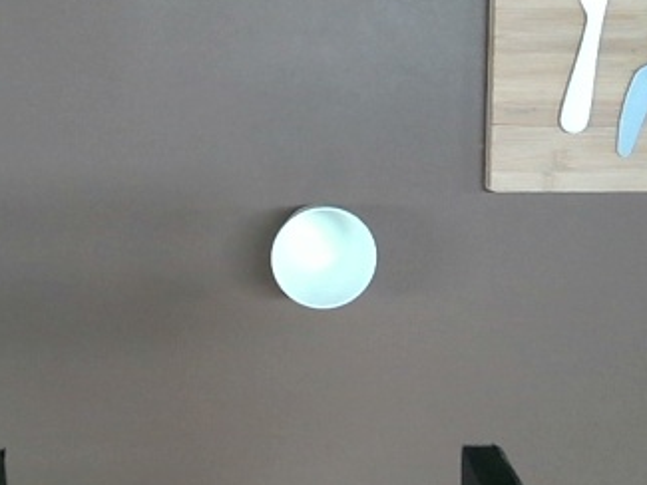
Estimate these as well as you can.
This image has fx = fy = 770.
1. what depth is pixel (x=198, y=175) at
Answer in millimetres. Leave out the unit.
633
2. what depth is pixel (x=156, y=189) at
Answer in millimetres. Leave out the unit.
632
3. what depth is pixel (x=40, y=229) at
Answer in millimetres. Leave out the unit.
629
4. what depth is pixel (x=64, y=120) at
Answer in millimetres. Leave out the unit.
614
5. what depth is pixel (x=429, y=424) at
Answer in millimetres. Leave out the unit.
689
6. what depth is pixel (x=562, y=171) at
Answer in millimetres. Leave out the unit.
644
